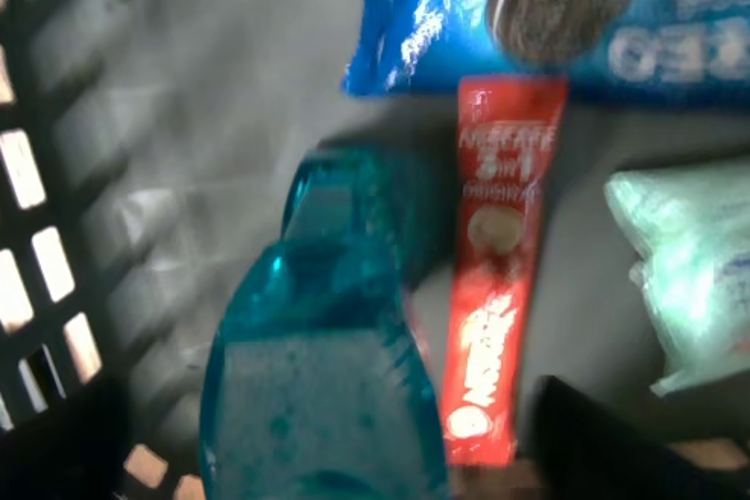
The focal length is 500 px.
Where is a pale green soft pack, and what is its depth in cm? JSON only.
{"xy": [711, 218], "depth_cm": 16.7}
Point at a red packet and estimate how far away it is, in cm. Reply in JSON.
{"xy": [509, 105], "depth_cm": 15.6}
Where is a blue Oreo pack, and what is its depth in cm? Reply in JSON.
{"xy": [702, 46], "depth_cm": 14.9}
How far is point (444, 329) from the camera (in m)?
0.205
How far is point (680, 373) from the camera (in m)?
0.176
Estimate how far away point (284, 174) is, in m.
0.190
